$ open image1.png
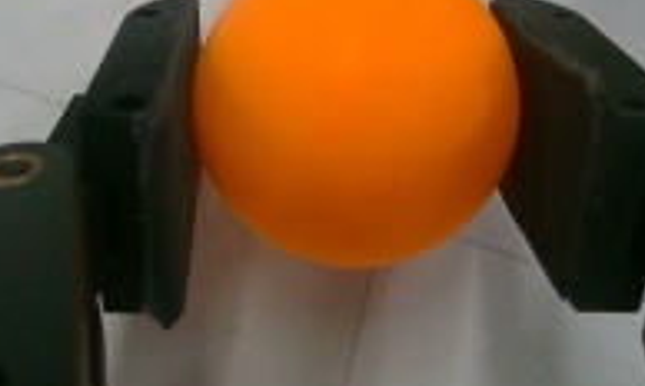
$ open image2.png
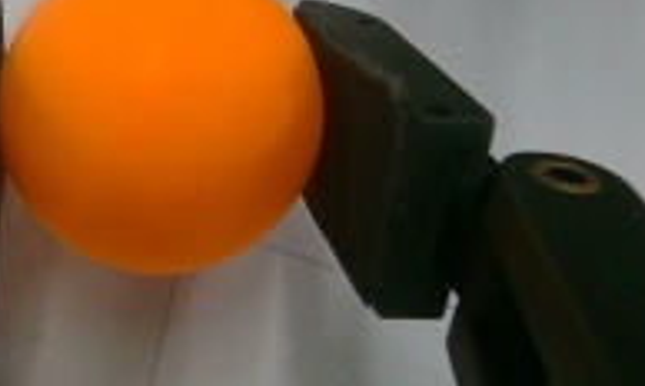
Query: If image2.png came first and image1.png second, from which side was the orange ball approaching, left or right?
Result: Left.
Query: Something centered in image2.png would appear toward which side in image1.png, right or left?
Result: Right.
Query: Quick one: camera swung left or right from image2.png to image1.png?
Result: Left.
